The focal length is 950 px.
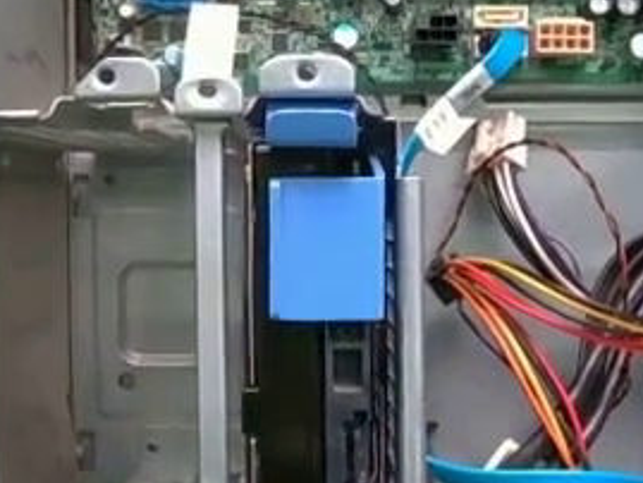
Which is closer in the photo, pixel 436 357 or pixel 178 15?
pixel 178 15

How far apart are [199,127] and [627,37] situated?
0.189m

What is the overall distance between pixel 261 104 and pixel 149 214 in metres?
0.163

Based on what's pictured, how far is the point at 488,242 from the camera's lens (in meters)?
0.321

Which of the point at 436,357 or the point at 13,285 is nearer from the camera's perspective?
the point at 13,285

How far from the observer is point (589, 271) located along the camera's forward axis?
1.060 feet

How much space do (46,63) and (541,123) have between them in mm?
163

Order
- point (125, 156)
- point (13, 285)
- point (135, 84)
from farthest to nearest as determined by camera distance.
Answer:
point (125, 156), point (13, 285), point (135, 84)

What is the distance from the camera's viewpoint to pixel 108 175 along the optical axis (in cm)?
32.7

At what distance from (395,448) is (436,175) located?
15.2 cm

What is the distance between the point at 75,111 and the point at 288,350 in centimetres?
6.3

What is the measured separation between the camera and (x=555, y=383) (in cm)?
26.5

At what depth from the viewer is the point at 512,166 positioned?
1.017 ft

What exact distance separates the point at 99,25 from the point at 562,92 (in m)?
0.156

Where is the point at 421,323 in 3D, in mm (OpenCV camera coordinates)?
(20, 16, 186)

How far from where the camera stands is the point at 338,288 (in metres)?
0.174

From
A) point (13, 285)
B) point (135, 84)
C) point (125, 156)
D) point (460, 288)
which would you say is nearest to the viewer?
point (135, 84)

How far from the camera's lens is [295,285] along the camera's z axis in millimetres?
174

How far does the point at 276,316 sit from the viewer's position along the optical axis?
174 mm

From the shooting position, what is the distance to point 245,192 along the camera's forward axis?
0.181 metres

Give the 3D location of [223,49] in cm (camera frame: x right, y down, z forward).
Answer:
(-2.6, -5.1, 25.1)

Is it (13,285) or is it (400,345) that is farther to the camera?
(13,285)

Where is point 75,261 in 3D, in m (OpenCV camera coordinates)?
(-0.085, 0.007, 0.327)
